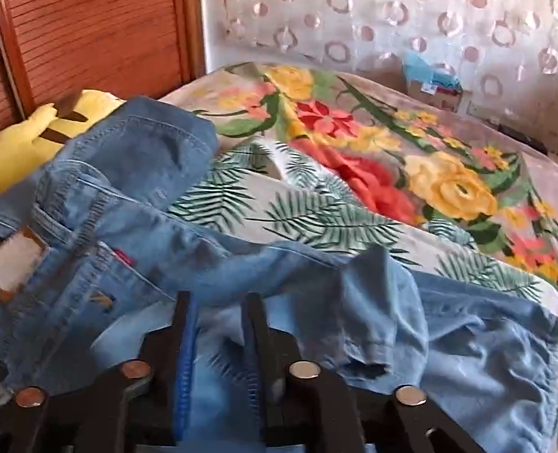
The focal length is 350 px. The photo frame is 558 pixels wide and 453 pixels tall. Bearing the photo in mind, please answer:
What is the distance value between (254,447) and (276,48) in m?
2.118

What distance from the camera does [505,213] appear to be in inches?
32.37

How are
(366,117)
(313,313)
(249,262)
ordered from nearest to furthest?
(313,313) < (249,262) < (366,117)

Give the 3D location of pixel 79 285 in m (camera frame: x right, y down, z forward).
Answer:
(-0.154, 0.048, 0.239)

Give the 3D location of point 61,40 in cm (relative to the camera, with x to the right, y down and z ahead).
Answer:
(-53.4, -48.0, 67.3)

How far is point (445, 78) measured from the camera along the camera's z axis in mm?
1573

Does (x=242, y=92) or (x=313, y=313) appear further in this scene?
(x=242, y=92)

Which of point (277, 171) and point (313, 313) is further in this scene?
point (277, 171)

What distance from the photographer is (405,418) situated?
0.067 m

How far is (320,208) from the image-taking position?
1.325ft

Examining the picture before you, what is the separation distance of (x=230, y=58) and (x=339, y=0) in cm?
83.3

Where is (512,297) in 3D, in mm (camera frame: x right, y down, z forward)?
(251, 75, 306)

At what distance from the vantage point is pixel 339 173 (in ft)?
2.883

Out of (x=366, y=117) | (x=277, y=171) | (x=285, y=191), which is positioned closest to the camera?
(x=285, y=191)

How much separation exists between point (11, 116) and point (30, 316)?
28.17 inches

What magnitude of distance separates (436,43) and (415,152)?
3.355 ft

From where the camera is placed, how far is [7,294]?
0.779 feet

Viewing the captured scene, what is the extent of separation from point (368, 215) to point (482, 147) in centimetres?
93.8

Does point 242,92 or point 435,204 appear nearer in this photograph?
point 435,204

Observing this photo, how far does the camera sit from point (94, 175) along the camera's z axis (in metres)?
0.285

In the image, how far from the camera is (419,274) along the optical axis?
1.087 ft

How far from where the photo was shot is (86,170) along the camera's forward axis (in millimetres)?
283

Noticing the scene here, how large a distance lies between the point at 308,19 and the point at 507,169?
136.0cm
